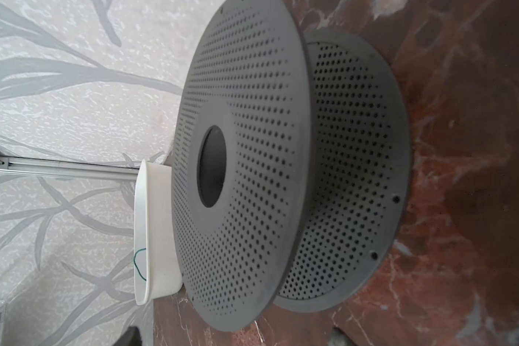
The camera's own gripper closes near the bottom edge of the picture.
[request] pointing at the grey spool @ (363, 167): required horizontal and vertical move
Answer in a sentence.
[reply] To line the gripper up with the grey spool @ (363, 167), it should move 7.5 cm right and 3.9 cm up.
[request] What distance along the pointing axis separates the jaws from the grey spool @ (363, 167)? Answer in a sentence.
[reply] The grey spool @ (363, 167) lies ahead of the gripper tips, along the gripper axis, by 6.7 cm.
